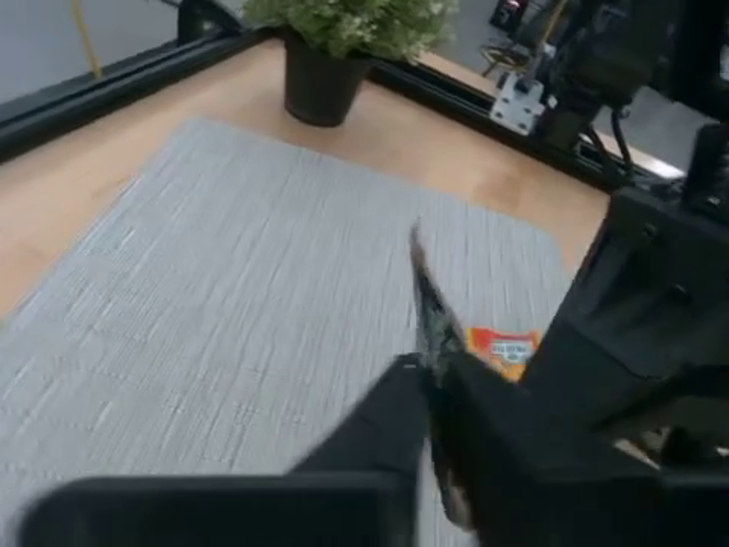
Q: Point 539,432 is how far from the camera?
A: 6.7 centimeters
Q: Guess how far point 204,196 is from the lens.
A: 37.4 centimeters
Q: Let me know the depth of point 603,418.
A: 13.9 centimeters
